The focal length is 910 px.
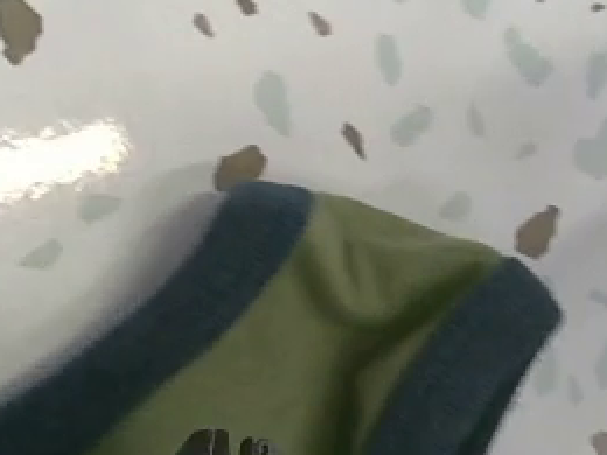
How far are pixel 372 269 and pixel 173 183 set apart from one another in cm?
4.3

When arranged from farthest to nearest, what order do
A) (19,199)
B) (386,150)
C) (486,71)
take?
(486,71), (386,150), (19,199)

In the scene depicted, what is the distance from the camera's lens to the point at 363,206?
7.52 inches

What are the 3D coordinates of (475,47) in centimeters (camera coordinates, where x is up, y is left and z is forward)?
(4.5, -4.3, 23.5)

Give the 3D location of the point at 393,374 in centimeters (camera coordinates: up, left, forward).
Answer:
(-2.9, -1.8, 17.9)

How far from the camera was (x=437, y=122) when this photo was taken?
226 millimetres

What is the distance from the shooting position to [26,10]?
16.8 centimetres

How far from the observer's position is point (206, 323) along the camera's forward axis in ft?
0.554

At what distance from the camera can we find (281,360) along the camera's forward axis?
7.18 inches

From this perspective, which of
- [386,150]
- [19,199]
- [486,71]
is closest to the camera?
[19,199]

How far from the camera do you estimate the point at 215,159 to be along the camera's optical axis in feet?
0.620

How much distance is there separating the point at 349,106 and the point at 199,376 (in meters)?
0.074

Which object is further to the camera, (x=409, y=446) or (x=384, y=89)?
(x=384, y=89)

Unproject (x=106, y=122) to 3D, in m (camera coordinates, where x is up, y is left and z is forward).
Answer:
(0.020, 0.038, 0.176)

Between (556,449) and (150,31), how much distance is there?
15.3cm

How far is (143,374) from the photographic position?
16.3 cm

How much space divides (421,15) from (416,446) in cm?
10.7

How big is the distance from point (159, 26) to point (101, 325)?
6.0 centimetres

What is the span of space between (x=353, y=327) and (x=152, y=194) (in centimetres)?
4.8

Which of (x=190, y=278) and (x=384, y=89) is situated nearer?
(x=190, y=278)

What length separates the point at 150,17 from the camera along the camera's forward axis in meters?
0.183

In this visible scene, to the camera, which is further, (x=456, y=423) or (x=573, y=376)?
(x=573, y=376)

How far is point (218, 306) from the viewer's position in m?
0.169
